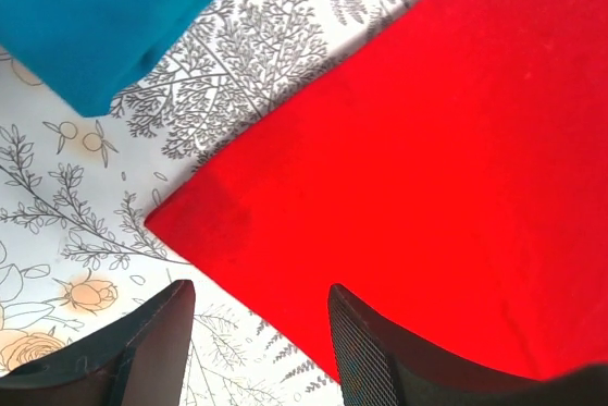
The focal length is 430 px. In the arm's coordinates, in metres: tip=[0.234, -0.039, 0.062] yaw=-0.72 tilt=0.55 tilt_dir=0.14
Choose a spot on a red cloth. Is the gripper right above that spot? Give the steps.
Red cloth: pixel (437, 177)
Where the gripper would land: (217, 234)
Error right in the picture ≈ 0.117 m
Error up in the picture ≈ 0.014 m
Picture right, in the arm's axes = (cos(yaw), sin(yaw)) = (cos(-0.72), sin(-0.72)) = (0.752, -0.659)
Picture up, in the arm's axes = (-sin(yaw), cos(yaw)) = (0.659, 0.752)
Move = error right × picture right + error up × picture up = 0.117 × (0.752, -0.659) + 0.014 × (0.659, 0.752) = (0.097, -0.067) m
Goal = tip + move = (0.234, -0.039) + (0.097, -0.067) = (0.331, -0.106) m
Length of the move = √(0.097² + (-0.067)²) = 0.118 m
Lined up (within 0.02 m)? 0.118 ≥ 0.02, so no
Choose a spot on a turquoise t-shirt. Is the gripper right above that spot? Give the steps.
Turquoise t-shirt: pixel (89, 35)
Where the gripper would land: (217, 234)
Error right in the picture ≈ -0.041 m
Error up in the picture ≈ 0.082 m
Picture right, in the arm's axes = (cos(yaw), sin(yaw)) = (cos(-0.72), sin(-0.72)) = (0.752, -0.659)
Picture up, in the arm's axes = (-sin(yaw), cos(yaw)) = (0.659, 0.752)
Move = error right × picture right + error up × picture up = -0.041 × (0.752, -0.659) + 0.082 × (0.659, 0.752) = (0.023, 0.089) m
Goal = tip + move = (0.234, -0.039) + (0.023, 0.089) = (0.257, 0.050) m
Length of the move = √(0.023² + 0.089²) = 0.092 m
Lined up (within 0.02 m)? 0.092 ≥ 0.02, so no
